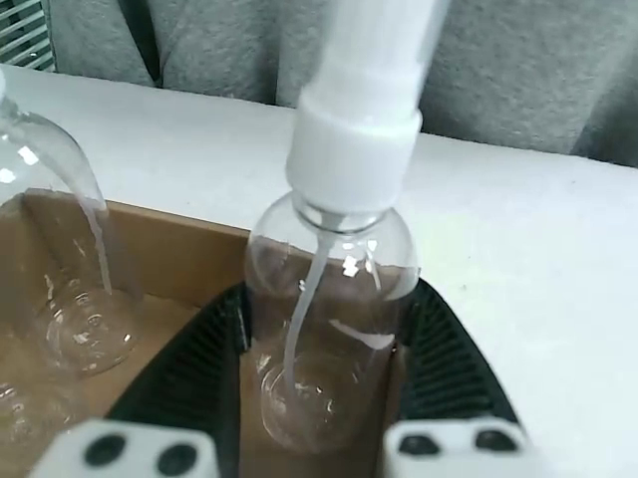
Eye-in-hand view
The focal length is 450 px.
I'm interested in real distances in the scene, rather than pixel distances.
| straight-line distance the spot at (207, 390) to the spot at (127, 442) | 2.0 centimetres |
| point-to-point distance the spot at (229, 58)–the spot at (511, 345) | 28.5 centimetres |
| the spot at (511, 345) z distance from camera | 19.9 centimetres |
| depth of the spot at (229, 58) | 34.7 centimetres |
| sensor-to-spot at (207, 390) distance | 9.2 centimetres |
| camera depth of the spot at (601, 132) | 32.5 centimetres |
